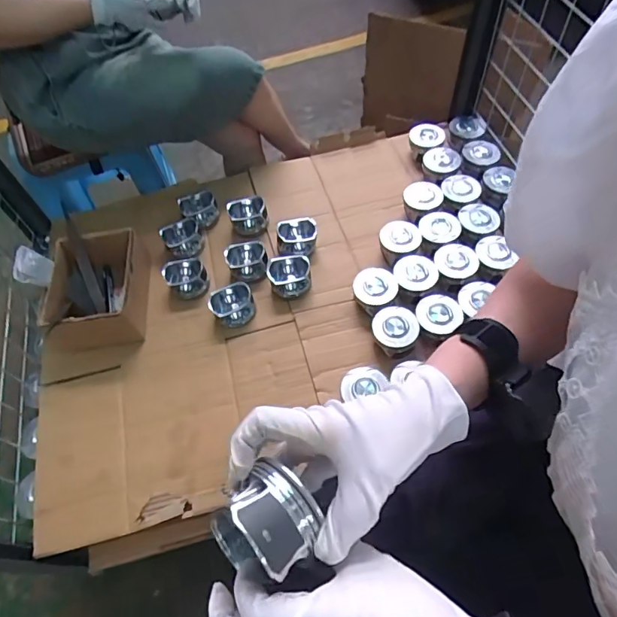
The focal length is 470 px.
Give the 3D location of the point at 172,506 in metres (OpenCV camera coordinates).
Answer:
(-0.204, 0.297, 0.692)

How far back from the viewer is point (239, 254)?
0.880 metres

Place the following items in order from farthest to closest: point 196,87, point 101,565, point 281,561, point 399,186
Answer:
point 399,186, point 196,87, point 101,565, point 281,561

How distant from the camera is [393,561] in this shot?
291 millimetres

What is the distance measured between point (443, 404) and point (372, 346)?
1.603 ft

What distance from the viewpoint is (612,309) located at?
26.5 centimetres

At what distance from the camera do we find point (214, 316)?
0.832m

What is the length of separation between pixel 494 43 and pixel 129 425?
3.087 feet

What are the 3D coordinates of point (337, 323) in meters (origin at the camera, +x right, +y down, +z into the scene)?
(0.050, 0.028, 0.821)

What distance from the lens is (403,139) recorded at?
104.6cm

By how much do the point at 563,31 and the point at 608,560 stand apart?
2.449ft

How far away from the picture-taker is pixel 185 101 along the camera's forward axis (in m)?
0.894

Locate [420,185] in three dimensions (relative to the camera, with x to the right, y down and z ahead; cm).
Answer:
(21.4, -23.5, 90.8)

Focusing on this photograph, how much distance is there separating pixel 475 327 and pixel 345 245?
58.4cm

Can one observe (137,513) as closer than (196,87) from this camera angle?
Yes

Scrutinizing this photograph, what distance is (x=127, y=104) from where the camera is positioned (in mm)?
863

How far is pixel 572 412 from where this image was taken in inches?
11.55

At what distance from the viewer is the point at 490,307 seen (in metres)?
0.397

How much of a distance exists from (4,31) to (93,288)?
409mm

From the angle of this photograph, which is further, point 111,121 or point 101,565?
point 111,121

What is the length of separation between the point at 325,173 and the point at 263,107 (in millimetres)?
197

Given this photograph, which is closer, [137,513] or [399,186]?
[137,513]

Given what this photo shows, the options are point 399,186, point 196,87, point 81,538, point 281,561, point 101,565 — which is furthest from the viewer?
point 399,186
